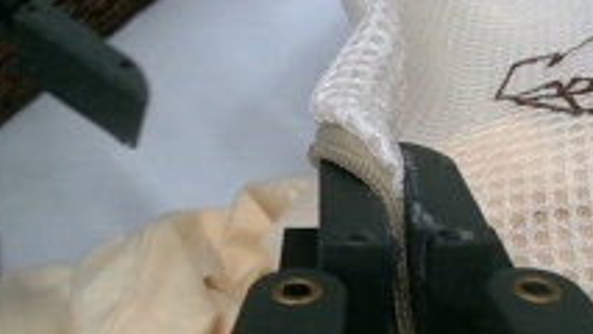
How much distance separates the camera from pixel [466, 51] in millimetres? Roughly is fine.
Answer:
210 millimetres.
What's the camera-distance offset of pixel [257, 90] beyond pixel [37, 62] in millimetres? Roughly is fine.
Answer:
124 millimetres.
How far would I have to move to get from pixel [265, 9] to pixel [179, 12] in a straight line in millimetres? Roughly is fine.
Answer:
56 millimetres.
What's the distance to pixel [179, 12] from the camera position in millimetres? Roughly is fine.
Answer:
345 millimetres.
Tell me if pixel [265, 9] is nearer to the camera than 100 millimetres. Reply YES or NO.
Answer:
NO.
